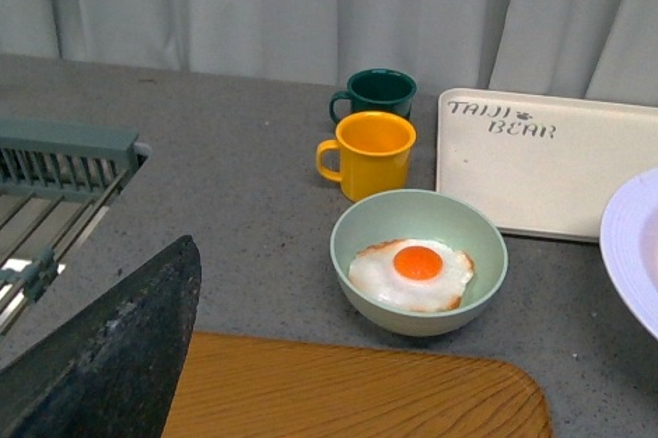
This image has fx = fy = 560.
**What is the depth gap between the gripper fingertips and the pale green bowl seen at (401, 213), along the approach direction only?**
31.4 cm.

**Would you say the wooden cutting board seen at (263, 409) is left or right of the gripper?**
Left.

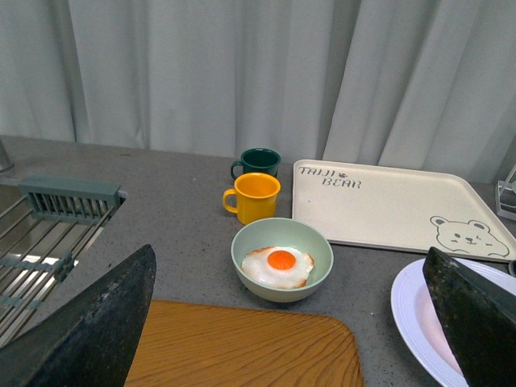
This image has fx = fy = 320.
**What is the depth gap between the gripper fingertips and the white deep plate seen at (416, 320), along the approach direction only?**
17.8 cm.

**Would you say the wooden cutting board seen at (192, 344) is left or right of the gripper?**
Left.

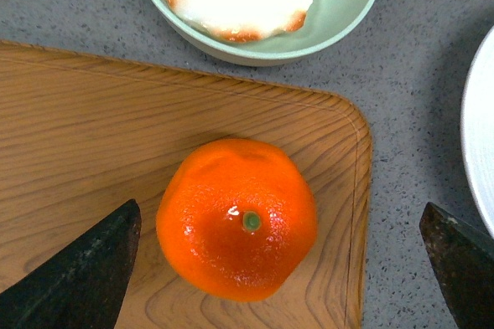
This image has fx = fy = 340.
**What is the depth gap between the gripper fingertips and the wooden cutting board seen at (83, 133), along the approach direction only?**
8.8 cm.

**Would you say the orange seen at (236, 218) is left or right of the gripper?**
Left.

